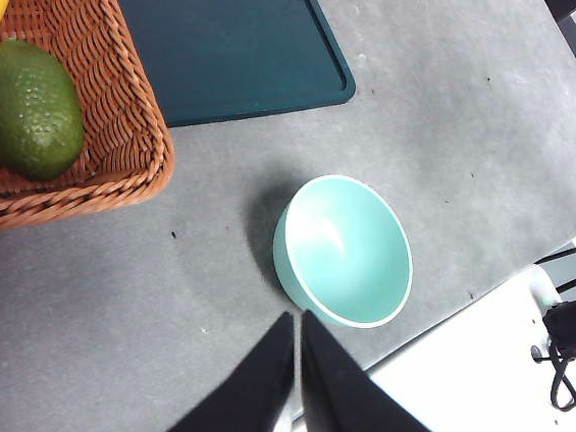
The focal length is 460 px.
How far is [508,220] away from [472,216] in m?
0.070

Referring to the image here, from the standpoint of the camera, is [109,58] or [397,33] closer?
[109,58]

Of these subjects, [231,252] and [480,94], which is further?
[480,94]

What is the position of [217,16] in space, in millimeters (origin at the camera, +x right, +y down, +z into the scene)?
(-66, -187, 437)

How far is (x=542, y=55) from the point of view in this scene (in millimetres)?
818

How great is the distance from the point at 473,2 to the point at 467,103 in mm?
236

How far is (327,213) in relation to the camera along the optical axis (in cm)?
41.2

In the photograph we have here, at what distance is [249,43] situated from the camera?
44.7 centimetres

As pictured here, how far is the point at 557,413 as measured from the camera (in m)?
0.488

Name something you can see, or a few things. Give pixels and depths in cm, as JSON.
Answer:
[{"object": "dark flat tray", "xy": [224, 45], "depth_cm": 42.9}, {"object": "woven basket", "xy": [118, 121], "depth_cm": 30.2}, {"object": "teal bowl", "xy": [344, 251], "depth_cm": 41.9}, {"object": "avocado", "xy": [29, 107], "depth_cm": 25.5}]

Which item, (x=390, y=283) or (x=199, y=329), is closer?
(x=199, y=329)

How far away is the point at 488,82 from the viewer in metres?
0.677

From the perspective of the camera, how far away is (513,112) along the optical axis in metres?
0.684

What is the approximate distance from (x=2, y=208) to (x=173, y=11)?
0.256m

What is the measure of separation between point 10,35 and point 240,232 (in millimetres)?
209

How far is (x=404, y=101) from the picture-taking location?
1.803 feet

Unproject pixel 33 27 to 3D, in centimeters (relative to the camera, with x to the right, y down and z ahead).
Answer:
(-17.9, -13.3, 32.9)

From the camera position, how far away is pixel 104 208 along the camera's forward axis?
25.8 cm
